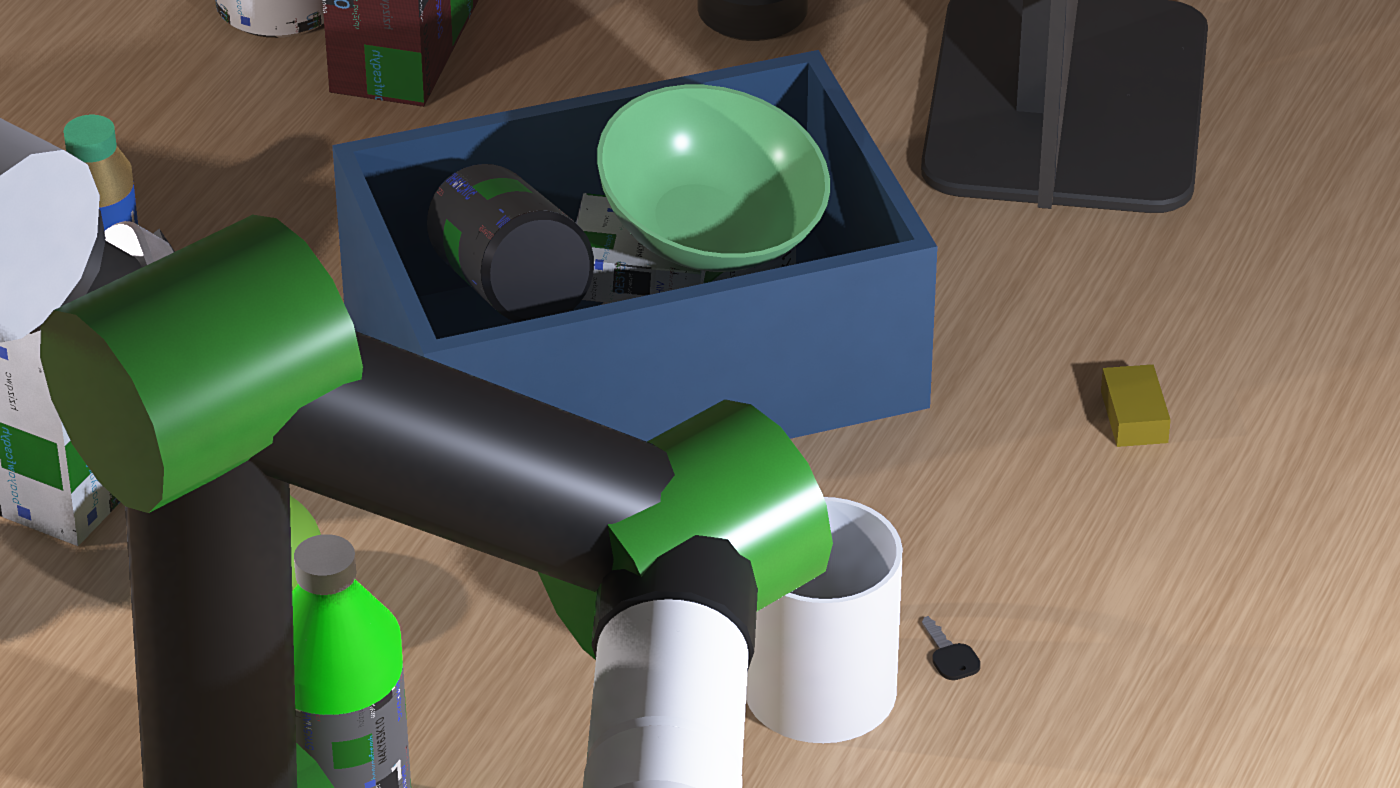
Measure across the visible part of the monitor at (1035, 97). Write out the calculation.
Physical size ≈ 16.9 cm
Edges: (933, 89), (1200, 112)
Size in pixels = √((1200 - 933)² + (112 - 89)²) = 268 px
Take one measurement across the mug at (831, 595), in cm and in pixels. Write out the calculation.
Physical size ≈ 13.0 cm
Edges: (815, 742), (842, 499)
Size in pixels = √((842 - 815)² + (742 - 499)²) = 244 px
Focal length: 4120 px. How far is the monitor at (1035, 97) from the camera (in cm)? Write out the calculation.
Depth = focal length × physical size / size in pixels = 4120 × 16.9 / 268 = 259.8 cm
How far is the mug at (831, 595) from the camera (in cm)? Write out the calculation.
Depth = focal length × physical size / size in pixels = 4120 × 13.0 / 244 = 219.5 cm
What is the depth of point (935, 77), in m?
2.635
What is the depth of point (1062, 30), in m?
2.280
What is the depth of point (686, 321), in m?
2.297
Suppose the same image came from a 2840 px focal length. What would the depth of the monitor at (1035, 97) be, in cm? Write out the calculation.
Depth = focal length × physical size / size in pixels = 2840 × 16.9 / 268 = 179.1 cm
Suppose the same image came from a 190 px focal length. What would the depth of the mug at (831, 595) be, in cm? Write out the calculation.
Depth = focal length × physical size / size in pixels = 190 × 13.0 / 244 = 10.1 cm
